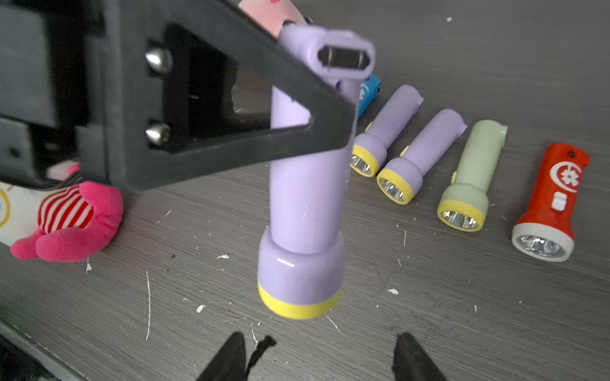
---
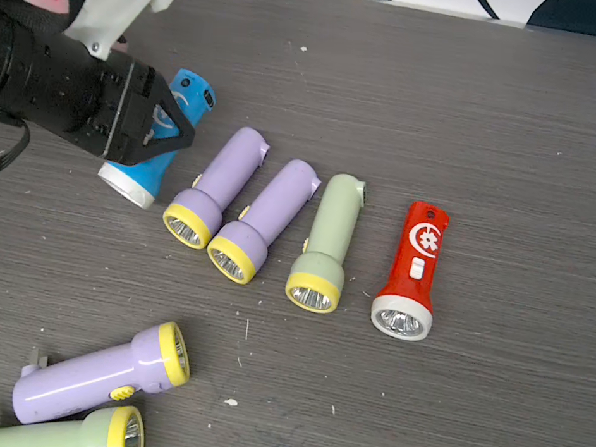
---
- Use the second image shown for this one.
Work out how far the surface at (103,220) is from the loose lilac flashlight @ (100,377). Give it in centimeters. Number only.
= 15.1
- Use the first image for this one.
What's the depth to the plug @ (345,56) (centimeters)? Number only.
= 8.7
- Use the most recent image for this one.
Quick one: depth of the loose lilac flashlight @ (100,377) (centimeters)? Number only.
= 29.9
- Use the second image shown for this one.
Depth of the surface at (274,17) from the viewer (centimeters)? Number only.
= 54.4
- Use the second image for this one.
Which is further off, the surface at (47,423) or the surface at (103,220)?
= surface at (103,220)
